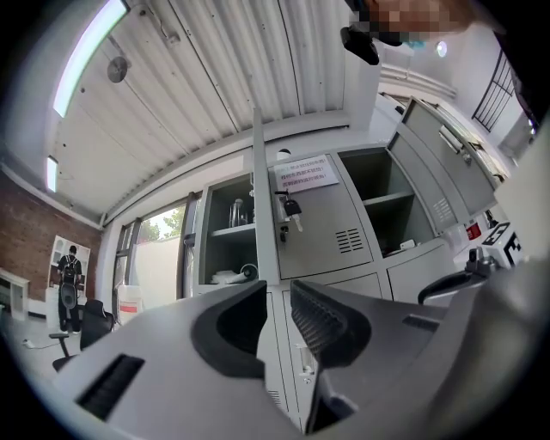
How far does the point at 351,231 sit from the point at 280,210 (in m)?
0.23

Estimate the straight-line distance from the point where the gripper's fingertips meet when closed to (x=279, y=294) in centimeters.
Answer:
26.1

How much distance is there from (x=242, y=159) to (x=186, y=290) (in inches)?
61.77

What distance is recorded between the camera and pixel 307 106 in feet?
3.59

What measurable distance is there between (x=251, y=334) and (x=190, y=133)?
1.78 metres

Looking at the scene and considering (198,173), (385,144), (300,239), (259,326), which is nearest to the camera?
(259,326)

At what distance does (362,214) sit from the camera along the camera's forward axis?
14.02 inches

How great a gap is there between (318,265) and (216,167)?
1.47 metres

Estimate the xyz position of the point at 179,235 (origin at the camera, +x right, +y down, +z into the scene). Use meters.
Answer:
(-1.310, 0.216, 1.481)

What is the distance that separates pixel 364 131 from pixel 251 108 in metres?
1.21

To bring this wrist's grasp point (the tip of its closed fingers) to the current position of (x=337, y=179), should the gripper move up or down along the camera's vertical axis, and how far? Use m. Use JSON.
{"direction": "up", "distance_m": 0.192}

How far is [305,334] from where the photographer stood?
76 mm

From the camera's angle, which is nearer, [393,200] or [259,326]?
[259,326]

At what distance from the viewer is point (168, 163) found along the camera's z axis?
1392mm

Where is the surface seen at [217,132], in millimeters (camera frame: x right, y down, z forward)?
(-673, -971, 1228)

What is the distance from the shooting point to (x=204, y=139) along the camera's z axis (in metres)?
1.26

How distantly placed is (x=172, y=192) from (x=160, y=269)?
42.78 inches

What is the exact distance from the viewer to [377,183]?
623 mm

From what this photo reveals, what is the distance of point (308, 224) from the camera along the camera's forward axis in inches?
15.10

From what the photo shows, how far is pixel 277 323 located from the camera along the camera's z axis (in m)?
0.29

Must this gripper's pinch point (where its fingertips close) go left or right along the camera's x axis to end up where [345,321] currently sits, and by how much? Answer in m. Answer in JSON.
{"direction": "right", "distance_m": 0.022}

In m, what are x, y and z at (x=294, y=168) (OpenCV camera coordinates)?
(0.064, -0.192, 0.476)

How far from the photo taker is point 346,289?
29.1 centimetres

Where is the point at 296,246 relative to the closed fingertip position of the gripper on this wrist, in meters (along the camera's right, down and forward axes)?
(0.047, 0.025, 0.256)

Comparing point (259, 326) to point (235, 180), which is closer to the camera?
point (259, 326)

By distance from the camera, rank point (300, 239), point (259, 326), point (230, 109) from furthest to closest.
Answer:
point (230, 109) > point (300, 239) > point (259, 326)

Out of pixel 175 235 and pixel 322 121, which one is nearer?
pixel 322 121
